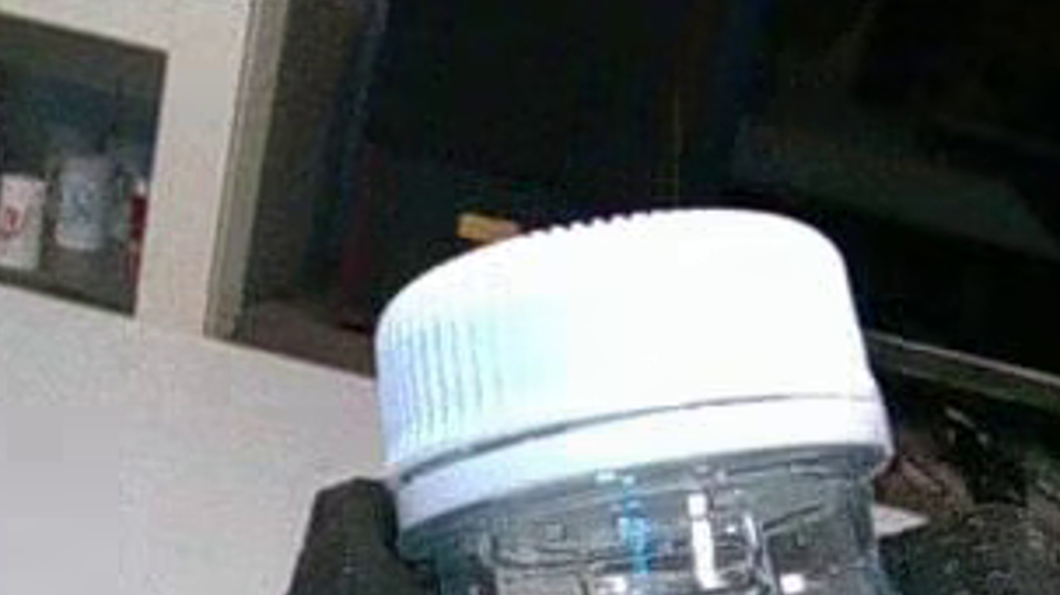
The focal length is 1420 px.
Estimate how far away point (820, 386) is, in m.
0.085
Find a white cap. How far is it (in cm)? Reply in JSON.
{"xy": [673, 337], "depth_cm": 8.1}
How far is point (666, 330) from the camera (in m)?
0.081
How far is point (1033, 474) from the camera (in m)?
1.151
